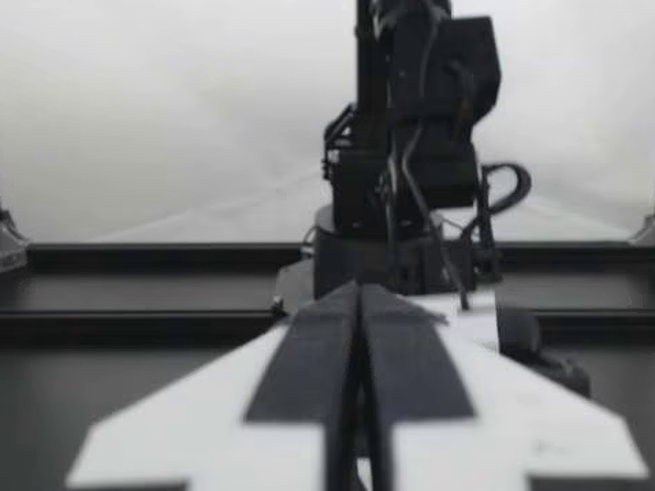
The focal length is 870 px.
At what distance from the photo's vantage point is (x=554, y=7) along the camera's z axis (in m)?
0.906

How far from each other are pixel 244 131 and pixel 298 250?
17.8 centimetres

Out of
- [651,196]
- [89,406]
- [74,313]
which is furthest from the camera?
[651,196]

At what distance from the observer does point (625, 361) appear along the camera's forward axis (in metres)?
0.713

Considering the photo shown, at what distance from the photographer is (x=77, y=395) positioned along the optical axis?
0.694 m

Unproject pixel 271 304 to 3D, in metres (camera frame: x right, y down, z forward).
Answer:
(-0.053, 0.056, 0.833)

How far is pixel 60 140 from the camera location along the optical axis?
38.76 inches

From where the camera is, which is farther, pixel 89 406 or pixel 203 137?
pixel 203 137

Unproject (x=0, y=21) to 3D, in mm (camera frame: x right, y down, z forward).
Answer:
(-338, -233, 926)

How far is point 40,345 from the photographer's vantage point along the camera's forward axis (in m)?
0.775

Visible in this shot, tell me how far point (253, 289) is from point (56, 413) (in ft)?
0.825

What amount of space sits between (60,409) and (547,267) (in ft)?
1.626

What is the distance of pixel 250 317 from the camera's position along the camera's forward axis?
0.784 metres

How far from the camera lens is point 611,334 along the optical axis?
2.476 ft

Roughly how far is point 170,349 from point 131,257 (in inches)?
8.13

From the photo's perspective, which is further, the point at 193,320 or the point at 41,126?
the point at 41,126

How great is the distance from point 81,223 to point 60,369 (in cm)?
32.0

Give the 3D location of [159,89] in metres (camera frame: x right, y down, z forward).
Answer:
(-0.187, -0.174, 0.987)

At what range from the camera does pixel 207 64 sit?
38.78 inches

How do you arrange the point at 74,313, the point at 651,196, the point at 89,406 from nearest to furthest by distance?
the point at 89,406, the point at 74,313, the point at 651,196

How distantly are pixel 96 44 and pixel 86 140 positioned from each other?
0.107m

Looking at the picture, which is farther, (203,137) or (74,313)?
(203,137)

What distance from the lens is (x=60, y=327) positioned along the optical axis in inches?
31.19
